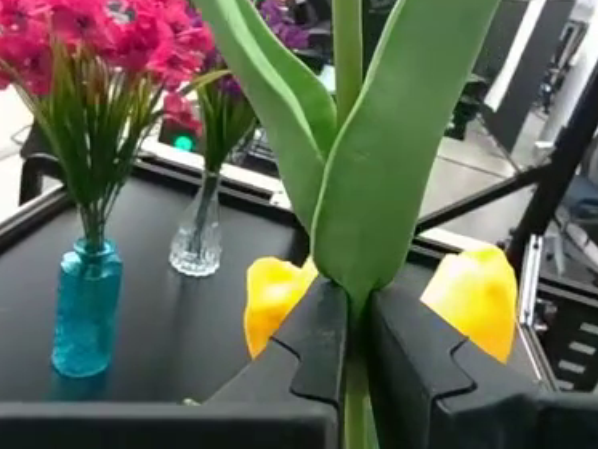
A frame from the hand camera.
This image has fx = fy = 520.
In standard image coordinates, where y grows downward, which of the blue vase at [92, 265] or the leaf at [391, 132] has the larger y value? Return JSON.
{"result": "the blue vase"}

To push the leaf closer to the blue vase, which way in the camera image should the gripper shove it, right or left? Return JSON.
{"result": "left"}

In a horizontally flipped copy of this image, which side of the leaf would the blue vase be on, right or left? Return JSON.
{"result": "right"}

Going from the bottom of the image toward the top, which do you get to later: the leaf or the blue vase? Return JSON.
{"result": "the leaf"}

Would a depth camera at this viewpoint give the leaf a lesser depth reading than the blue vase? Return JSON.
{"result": "yes"}

